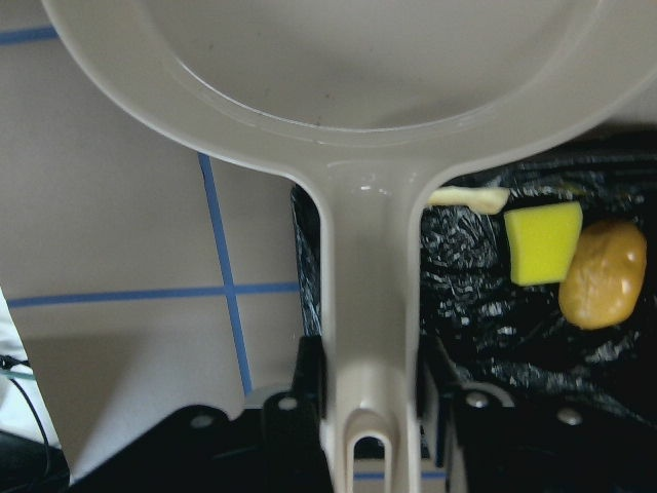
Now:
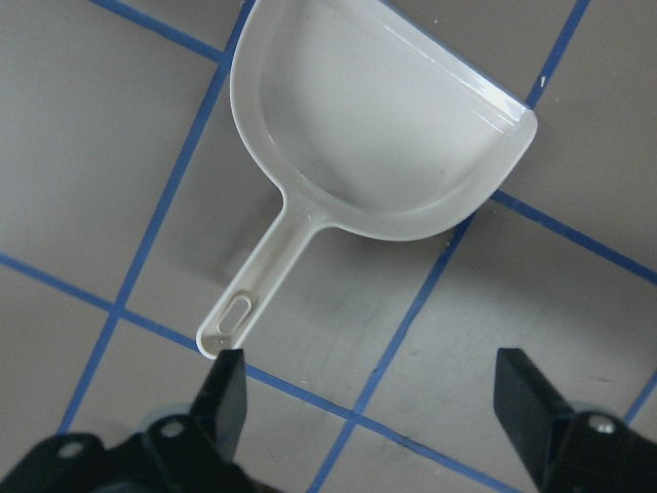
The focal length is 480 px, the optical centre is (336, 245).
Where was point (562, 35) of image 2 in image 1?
out of view
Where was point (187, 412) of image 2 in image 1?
on the gripper
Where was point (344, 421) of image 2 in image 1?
out of view
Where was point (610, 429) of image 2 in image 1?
on the gripper
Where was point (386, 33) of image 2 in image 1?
out of view
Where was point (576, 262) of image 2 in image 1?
out of view
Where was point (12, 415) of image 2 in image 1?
[71, 92]
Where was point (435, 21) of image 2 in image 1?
out of view
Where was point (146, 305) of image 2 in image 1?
out of view
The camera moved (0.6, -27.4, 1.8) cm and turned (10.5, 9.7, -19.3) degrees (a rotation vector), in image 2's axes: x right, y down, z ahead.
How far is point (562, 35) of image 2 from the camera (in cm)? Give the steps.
In image 1: out of view, so can't triangulate
Depth by eye ~ 32.5 cm
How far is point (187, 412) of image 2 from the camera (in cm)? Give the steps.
In image 1: it moves with the camera, so can't triangulate
Depth by eye ~ 11.1 cm
